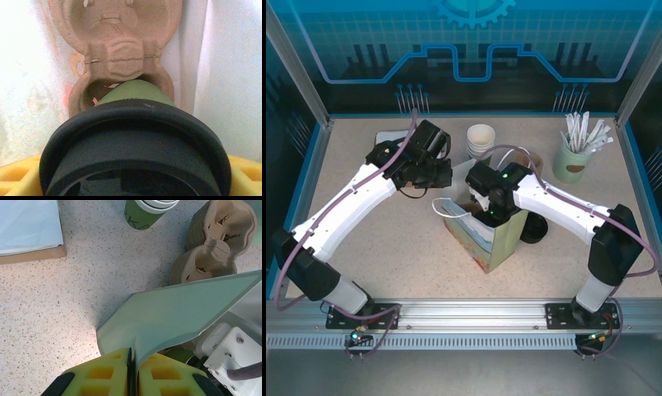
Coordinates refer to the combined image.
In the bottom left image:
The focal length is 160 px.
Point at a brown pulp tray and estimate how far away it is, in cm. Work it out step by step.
Position in the image: (213, 245)
Opposite edges: (187, 235), (238, 255)
Apparent size = √((238 − 187)² + (255 − 235)²) = 55 px
Real size ≈ 10.3 cm
Distance from the camera = focal length × real size ÷ apparent size = 160 × 10.3 ÷ 55 = 30.0 cm
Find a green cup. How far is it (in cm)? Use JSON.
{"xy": [143, 212], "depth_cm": 25.9}
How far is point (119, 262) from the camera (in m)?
0.335
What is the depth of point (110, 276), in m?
0.329
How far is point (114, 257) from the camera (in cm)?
33.3
